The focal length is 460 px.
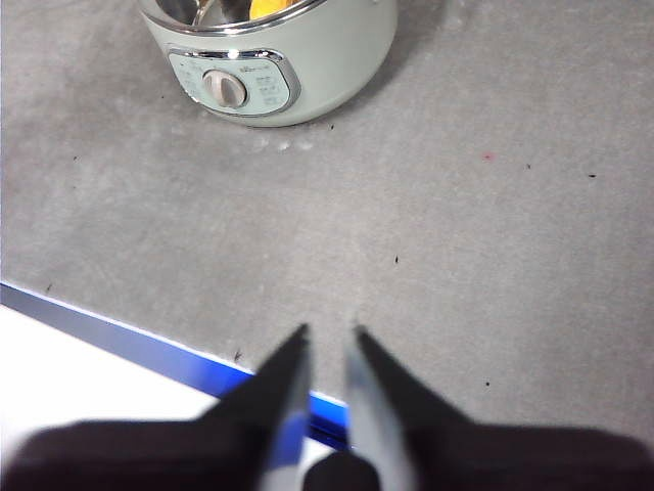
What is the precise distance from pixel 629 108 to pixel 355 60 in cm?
25.6

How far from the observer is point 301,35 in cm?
38.0

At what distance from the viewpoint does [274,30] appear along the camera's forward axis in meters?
0.372

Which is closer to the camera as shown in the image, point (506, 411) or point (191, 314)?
point (506, 411)

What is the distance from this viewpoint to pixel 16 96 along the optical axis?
580mm

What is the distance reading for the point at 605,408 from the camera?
0.331 metres

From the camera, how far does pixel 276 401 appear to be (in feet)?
0.279

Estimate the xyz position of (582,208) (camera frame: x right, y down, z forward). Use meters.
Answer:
(0.211, -0.030, 0.394)

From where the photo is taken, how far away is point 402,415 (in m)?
0.082

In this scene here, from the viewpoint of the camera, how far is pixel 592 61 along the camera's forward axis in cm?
45.3

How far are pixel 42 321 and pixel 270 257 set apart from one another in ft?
0.755

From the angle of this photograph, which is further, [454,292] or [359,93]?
[359,93]

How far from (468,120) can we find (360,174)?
0.118 metres

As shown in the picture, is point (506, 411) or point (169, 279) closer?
point (506, 411)

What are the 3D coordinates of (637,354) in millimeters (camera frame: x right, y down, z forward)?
(223, 82, 341)

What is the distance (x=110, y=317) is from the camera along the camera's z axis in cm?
43.1

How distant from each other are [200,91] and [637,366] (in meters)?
0.430

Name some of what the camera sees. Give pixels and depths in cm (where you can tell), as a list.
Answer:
- pot [327,61]: 41.1 cm
- corn [268,7]
- blue strip [132,343]
